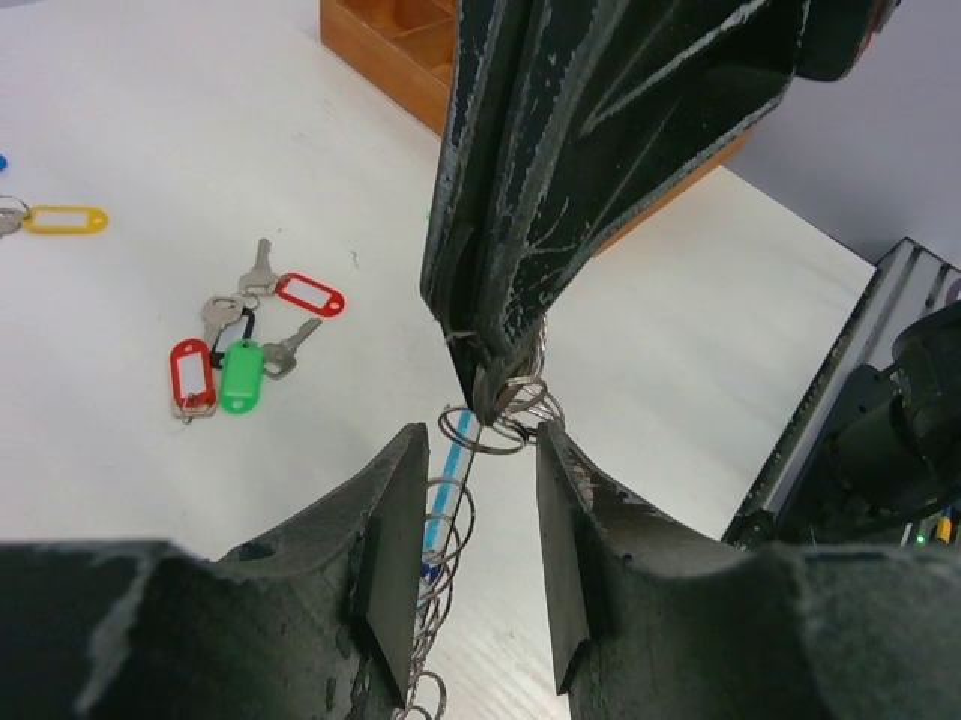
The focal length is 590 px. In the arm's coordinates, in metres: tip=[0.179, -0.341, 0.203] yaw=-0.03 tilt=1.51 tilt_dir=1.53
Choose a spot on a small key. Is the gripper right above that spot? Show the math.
Small key: at (259, 281)
Spot straight below the gripper: (480, 434)
Error right in the image ≈ -0.115 m
Error up in the image ≈ 0.201 m
Image right, in the arm's axes = (cos(yaw), sin(yaw)) = (cos(-0.03), sin(-0.03)) = (1.000, -0.030)
Image up, in the arm's axes = (-sin(yaw), cos(yaw)) = (0.030, 1.000)
Move = error right * image right + error up * image up = -0.115 * (1.000, -0.030) + 0.201 * (0.030, 1.000) = (-0.109, 0.204) m
Goal = tip + move = (0.179, -0.341) + (-0.109, 0.204) = (0.070, -0.137) m
Length of the move = sqrt((-0.109)^2 + 0.204^2) = 0.231 m
Lined up (within 0.02 m)? 0.231 >= 0.02, so no
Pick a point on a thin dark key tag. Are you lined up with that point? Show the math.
Thin dark key tag: at (237, 330)
Spot straight below the gripper: (480, 434)
Error right in the image ≈ -0.120 m
Error up in the image ≈ 0.160 m
Image right, in the arm's axes = (cos(yaw), sin(yaw)) = (cos(-0.03), sin(-0.03)) = (1.000, -0.030)
Image up, in the arm's axes = (-sin(yaw), cos(yaw)) = (0.030, 1.000)
Move = error right * image right + error up * image up = -0.120 * (1.000, -0.030) + 0.160 * (0.030, 1.000) = (-0.115, 0.164) m
Goal = tip + move = (0.179, -0.341) + (-0.115, 0.164) = (0.064, -0.177) m
Length of the move = sqrt((-0.115)^2 + 0.164^2) = 0.200 m
Lined up (within 0.02 m)? 0.200 >= 0.02, so no
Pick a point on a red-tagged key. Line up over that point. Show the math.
Red-tagged key: at (302, 291)
Spot straight below the gripper: (480, 434)
Error right in the image ≈ -0.087 m
Error up in the image ≈ 0.198 m
Image right, in the arm's axes = (cos(yaw), sin(yaw)) = (cos(-0.03), sin(-0.03)) = (1.000, -0.030)
Image up, in the arm's axes = (-sin(yaw), cos(yaw)) = (0.030, 1.000)
Move = error right * image right + error up * image up = -0.087 * (1.000, -0.030) + 0.198 * (0.030, 1.000) = (-0.081, 0.201) m
Goal = tip + move = (0.179, -0.341) + (-0.081, 0.201) = (0.098, -0.140) m
Length of the move = sqrt((-0.081)^2 + 0.201^2) = 0.217 m
Lined up before moving (within 0.02 m)? 0.217 >= 0.02, so no
